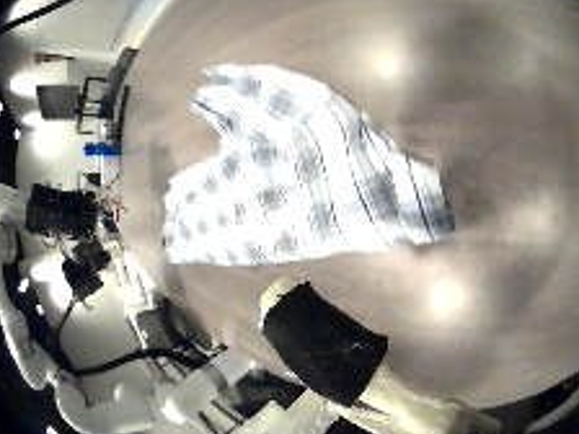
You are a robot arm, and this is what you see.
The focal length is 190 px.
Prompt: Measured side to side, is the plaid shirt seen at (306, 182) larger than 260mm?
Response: Nope.

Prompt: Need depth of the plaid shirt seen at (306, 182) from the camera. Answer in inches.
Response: About 8.5in.

